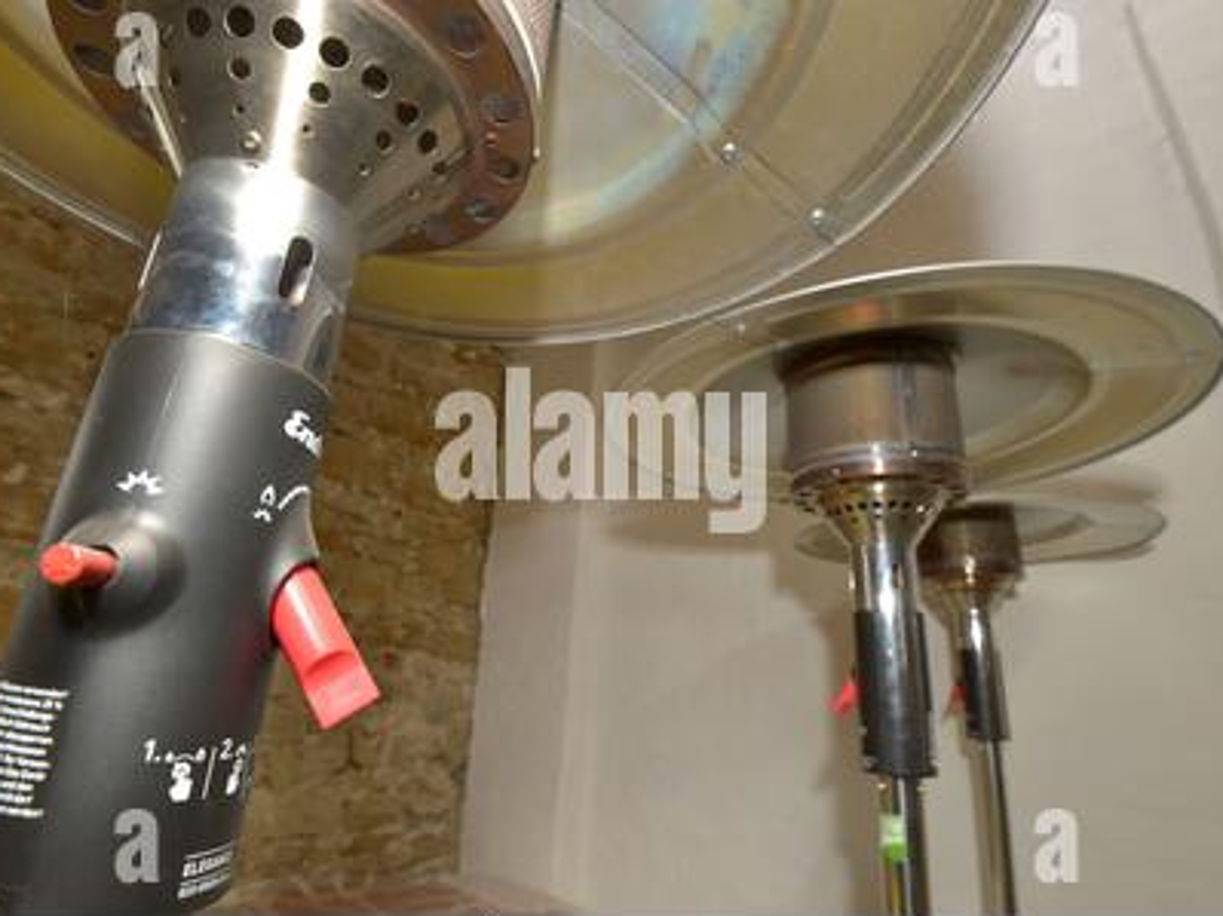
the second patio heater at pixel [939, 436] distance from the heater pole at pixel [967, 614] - 0.6 m.
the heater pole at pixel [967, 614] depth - 1.7 m.
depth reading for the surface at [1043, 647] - 1.8 m.
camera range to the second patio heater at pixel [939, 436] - 1.2 m.
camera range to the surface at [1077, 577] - 1.8 m.
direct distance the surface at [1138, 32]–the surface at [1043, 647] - 1.4 m.
